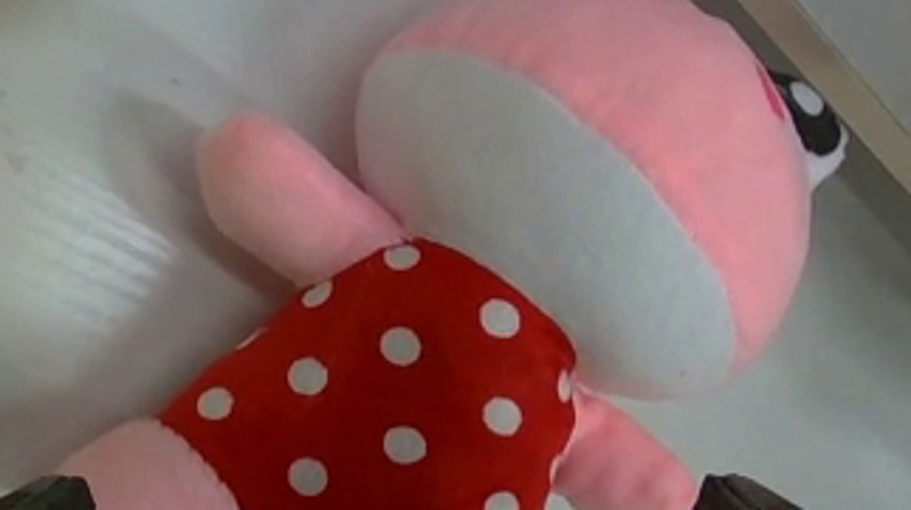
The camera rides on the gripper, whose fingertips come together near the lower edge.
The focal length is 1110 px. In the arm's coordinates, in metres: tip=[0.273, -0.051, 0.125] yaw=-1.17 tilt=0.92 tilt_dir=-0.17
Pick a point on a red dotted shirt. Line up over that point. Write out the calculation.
Red dotted shirt: pixel (387, 429)
Spot straight below the gripper: (103, 386)
Gap right in the picture ≈ 0.035 m
Gap up in the picture ≈ -0.005 m
Picture right, in the arm's axes = (cos(yaw), sin(yaw)) = (cos(-1.17), sin(-1.17)) = (0.390, -0.921)
Picture up, in the arm's axes = (-sin(yaw), cos(yaw)) = (0.921, 0.390)
Move = gap right * picture right + gap up * picture up = 0.035 * (0.390, -0.921) + (-0.005) * (0.921, 0.390) = (0.009, -0.034) m
Goal = tip + move = (0.273, -0.051) + (0.009, -0.034) = (0.282, -0.085) m
Distance to move = sqrt(0.009^2 + (-0.034)^2) = 0.035 m
Lined up to begin with (within 0.02 m)? 0.035 >= 0.02, so no
